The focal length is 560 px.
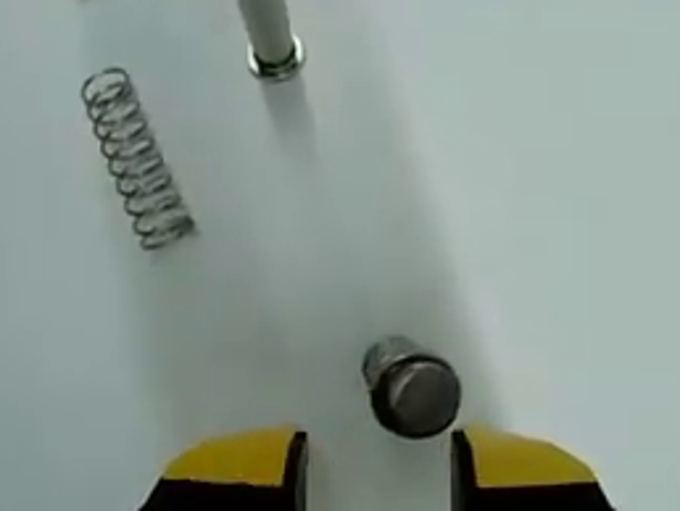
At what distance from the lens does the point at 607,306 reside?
0.478 ft

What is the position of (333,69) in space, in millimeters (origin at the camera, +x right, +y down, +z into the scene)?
(-2, -54, 156)

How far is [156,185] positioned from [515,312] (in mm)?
105

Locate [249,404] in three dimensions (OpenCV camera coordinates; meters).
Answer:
(-0.024, 0.040, 0.144)

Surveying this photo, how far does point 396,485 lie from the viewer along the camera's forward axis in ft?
0.460

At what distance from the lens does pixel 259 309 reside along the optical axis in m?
0.147

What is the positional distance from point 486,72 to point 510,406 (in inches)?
3.80

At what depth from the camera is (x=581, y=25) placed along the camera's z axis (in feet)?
0.518

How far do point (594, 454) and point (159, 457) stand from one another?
0.395 ft

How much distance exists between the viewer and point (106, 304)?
0.148m

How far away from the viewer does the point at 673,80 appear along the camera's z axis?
155 mm

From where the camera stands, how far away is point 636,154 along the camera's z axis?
15.2 cm

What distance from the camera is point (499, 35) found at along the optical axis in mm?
157

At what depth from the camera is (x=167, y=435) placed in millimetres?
143

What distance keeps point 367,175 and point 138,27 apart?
88 mm

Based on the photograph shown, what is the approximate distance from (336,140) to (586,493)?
0.111 m

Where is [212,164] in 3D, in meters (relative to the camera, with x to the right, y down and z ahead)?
(-0.036, -0.025, 0.153)

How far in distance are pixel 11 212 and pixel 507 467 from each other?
0.153m
